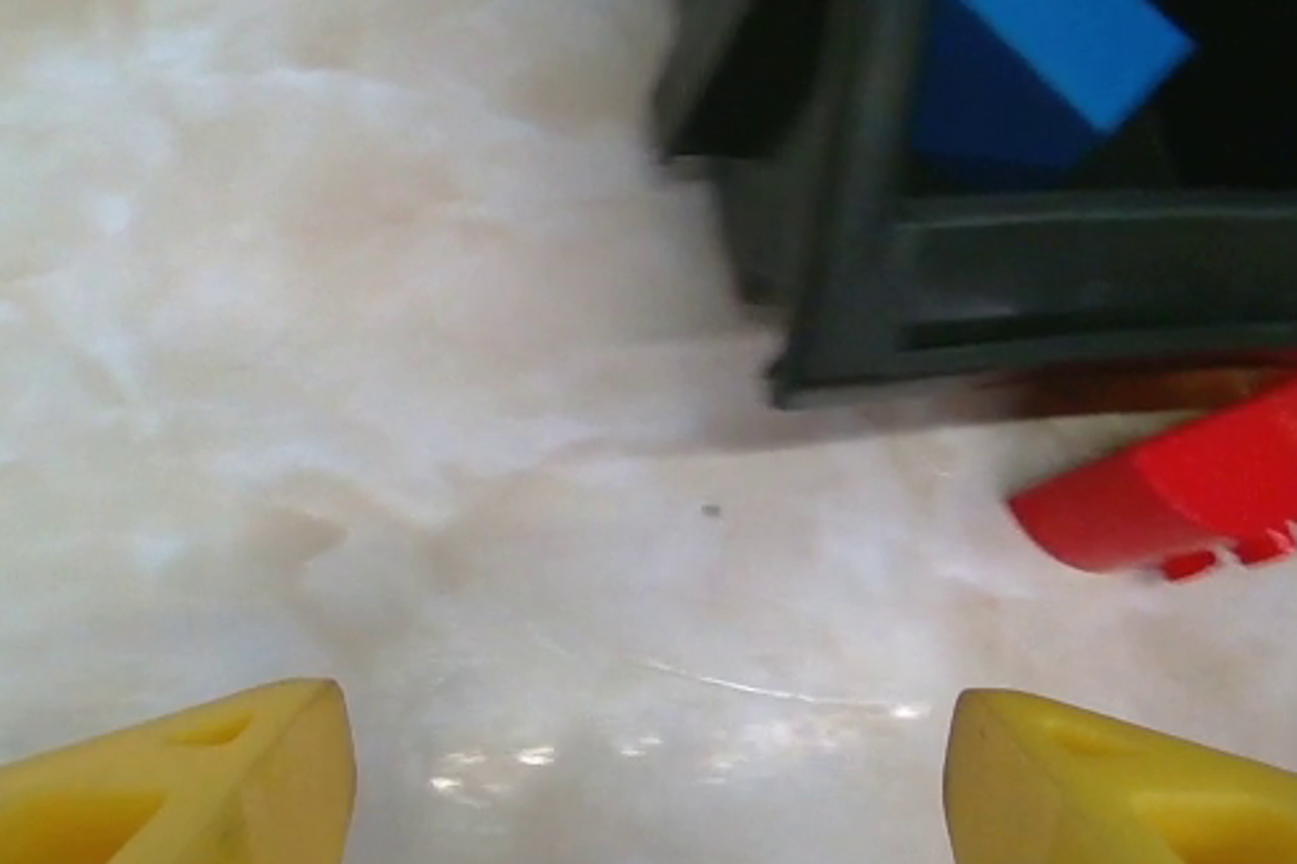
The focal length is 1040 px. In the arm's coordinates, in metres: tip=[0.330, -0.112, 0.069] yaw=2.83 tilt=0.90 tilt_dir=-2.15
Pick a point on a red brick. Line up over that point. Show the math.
Red brick: at (1248, 484)
Where the gripper would land: (520, 757)
Error right in the image: about 0.103 m
Error up in the image: about 0.038 m
Image right, in the arm's axes = (cos(yaw), sin(yaw)) = (cos(2.83), sin(2.83)) = (-0.952, 0.307)
Image up, in the arm's axes = (-sin(yaw), cos(yaw)) = (-0.307, -0.952)
Move = error right * image right + error up * image up = 0.103 * (-0.952, 0.307) + 0.038 * (-0.307, -0.952) = (-0.110, -0.005) m
New position = tip + move = (0.330, -0.112) + (-0.110, -0.005) = (0.220, -0.117) m
Distance to move = sqrt((-0.110)^2 + (-0.005)^2) = 0.110 m
Lined up before moving (within 0.02 m)? 0.110 >= 0.02, so no
